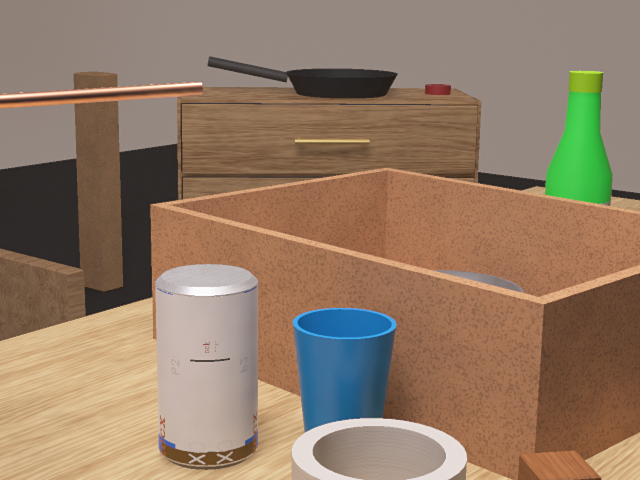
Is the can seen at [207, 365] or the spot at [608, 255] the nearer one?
The can seen at [207, 365].
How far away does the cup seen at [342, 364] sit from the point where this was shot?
27.5 inches.
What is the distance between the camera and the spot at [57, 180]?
219.2 inches.
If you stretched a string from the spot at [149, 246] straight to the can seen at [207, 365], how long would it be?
141.0 inches.
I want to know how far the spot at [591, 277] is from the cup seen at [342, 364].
14.4 inches.
